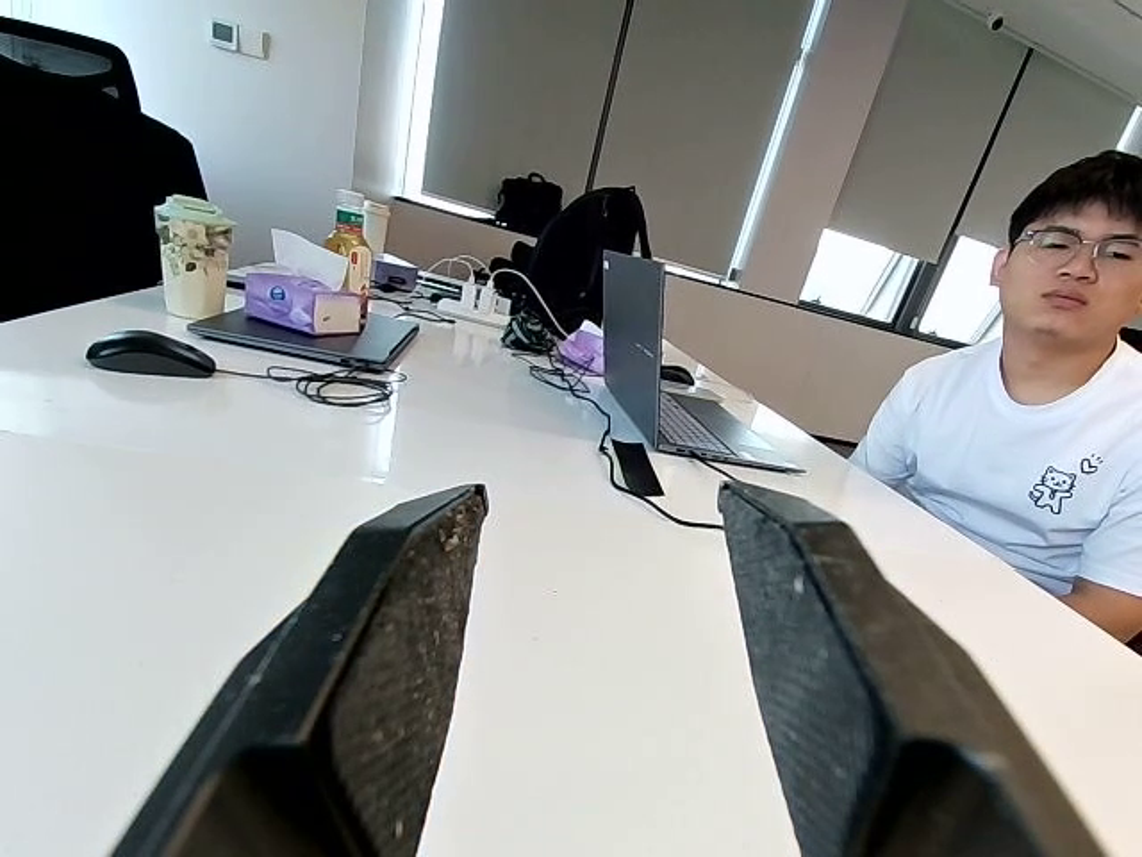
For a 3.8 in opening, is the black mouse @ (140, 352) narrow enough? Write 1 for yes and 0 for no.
1
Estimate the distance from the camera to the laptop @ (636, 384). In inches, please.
30.4 in
